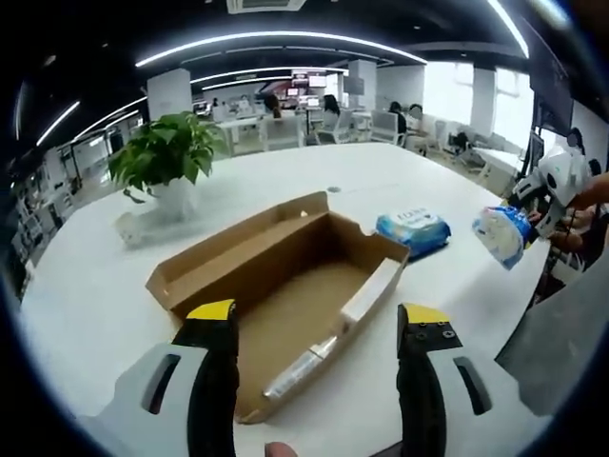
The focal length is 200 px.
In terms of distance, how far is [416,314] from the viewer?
0.088m

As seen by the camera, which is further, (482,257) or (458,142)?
(458,142)

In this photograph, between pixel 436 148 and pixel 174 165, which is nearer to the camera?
pixel 174 165

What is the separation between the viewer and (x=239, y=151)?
3.760 meters

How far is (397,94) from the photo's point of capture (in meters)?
5.030

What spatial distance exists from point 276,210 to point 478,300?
0.461 metres

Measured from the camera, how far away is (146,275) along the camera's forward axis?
1.033 feet

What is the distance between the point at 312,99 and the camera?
312.8 cm

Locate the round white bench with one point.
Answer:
[86, 305]

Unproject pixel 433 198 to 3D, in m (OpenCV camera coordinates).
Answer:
(0.393, -0.073, 0.574)

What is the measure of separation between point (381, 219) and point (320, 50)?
6.174m

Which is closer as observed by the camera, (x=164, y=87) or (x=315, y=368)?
(x=315, y=368)

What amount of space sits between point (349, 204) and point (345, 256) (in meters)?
0.221

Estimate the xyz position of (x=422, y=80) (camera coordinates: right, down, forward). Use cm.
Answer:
(317.1, -408.6, 416.7)

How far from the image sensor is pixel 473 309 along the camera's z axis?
24.1cm

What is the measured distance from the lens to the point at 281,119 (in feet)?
7.013

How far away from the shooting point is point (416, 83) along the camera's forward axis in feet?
14.300

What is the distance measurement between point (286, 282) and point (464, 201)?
64.4 centimetres
